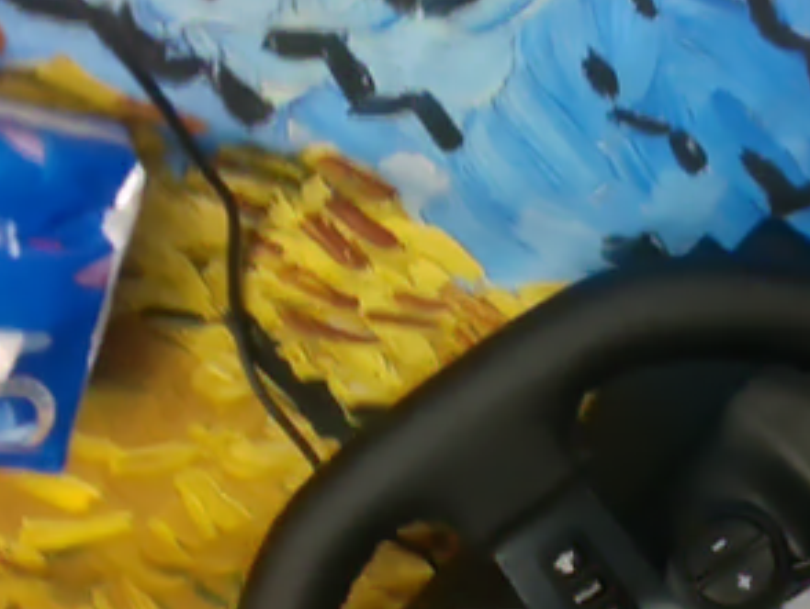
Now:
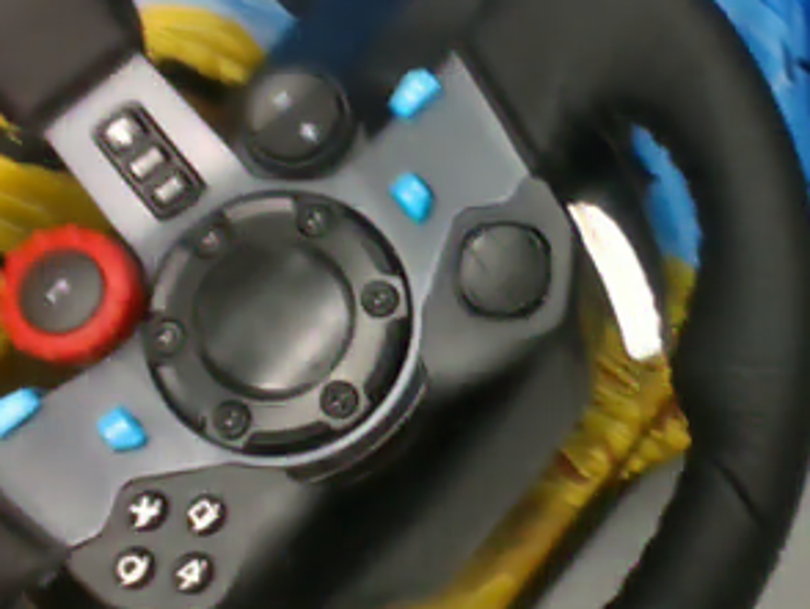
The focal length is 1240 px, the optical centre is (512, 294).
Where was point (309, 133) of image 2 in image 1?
[746, 585]
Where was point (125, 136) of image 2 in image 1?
[569, 566]
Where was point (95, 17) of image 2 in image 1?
[548, 453]
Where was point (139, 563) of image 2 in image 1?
out of view
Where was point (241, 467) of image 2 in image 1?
out of view
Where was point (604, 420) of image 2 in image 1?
out of view
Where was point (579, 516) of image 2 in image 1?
out of view
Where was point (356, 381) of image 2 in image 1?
out of view
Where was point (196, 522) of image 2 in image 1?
out of view
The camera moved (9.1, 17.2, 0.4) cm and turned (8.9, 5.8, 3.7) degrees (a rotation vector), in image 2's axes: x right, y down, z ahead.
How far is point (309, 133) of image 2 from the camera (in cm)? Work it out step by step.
Same point in image 1: (746, 585)
Lens distortion: small
Without the rotation = (746, 585) rotated by (-8.9, -5.8, -3.7) degrees = (651, 779)
Shift in y = 779 − 133 = 646 px
Pixels from centre = 779 − 294 = 485 px
Depth = (focal length × move down − pixels from centre × move ahead) / shift = (1240 × 17.2 − 485 × 0.4) / 646 = (21328 − 194) / 646 = 21134 / 646 = 32.7 cm
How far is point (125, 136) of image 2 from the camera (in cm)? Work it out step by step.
Same point in image 1: (569, 566)
Lens distortion: small
Without the rotation = (569, 566) rotated by (-8.9, -5.8, -3.7) degrees = (468, 776)
Shift in y = 776 − 136 = 640 px
Pixels from centre = 776 − 294 = 482 px
Depth = (focal length × move down − pixels from centre × move ahead) / shift = (1240 × 17.2 − 482 × 0.4) / 640 = (21328 − 192.8) / 640 = 21135.2 / 640 = 33.0 cm
